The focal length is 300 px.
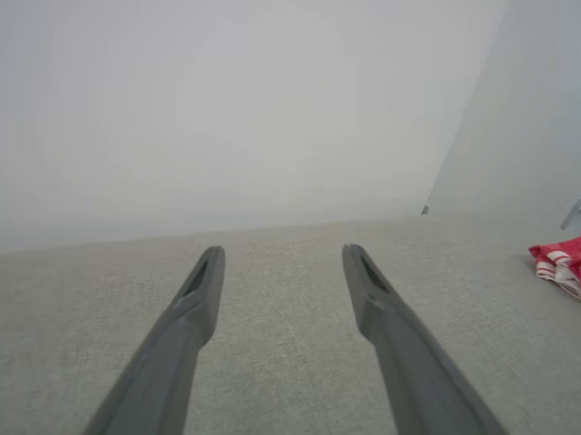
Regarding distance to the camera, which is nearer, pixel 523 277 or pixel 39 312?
pixel 39 312

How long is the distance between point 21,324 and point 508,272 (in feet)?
1.433

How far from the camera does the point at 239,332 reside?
210mm

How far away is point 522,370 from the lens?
215 millimetres

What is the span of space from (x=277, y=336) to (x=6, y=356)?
173 millimetres

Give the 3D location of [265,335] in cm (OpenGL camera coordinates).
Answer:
(-1.8, -8.3, -21.1)

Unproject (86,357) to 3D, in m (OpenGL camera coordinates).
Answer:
(-0.128, -0.088, -0.182)

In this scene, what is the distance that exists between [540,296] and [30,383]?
1.363 feet

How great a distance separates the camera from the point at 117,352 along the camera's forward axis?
0.613 feet

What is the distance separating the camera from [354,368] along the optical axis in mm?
199

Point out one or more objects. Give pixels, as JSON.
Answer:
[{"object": "white wall", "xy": [201, 121]}]

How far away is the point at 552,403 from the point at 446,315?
0.084 meters

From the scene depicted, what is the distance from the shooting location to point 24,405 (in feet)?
0.508

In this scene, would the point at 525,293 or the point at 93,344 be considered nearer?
the point at 93,344

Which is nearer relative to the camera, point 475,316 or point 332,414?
point 332,414

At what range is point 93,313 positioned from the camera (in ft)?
0.689

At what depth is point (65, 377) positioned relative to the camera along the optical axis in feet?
0.559

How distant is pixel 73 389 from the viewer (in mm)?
165
